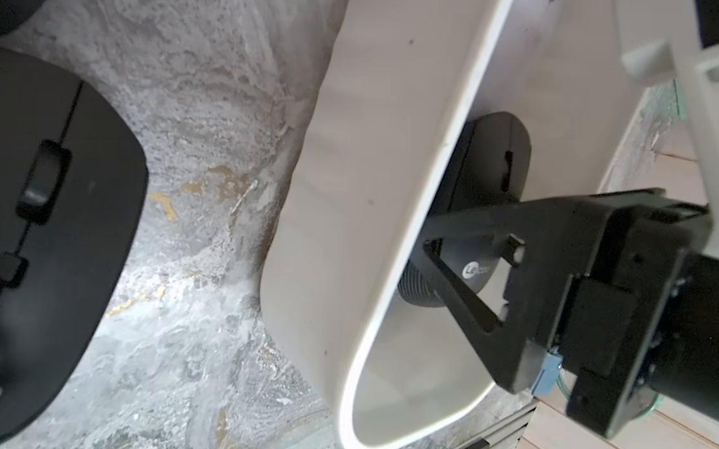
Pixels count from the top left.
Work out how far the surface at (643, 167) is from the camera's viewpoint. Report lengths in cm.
62.0
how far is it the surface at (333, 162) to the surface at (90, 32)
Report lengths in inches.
3.0
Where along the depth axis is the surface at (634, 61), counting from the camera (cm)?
14.9
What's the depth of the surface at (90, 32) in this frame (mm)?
101
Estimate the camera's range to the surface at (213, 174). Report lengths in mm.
142
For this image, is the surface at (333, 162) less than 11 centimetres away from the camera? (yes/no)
no
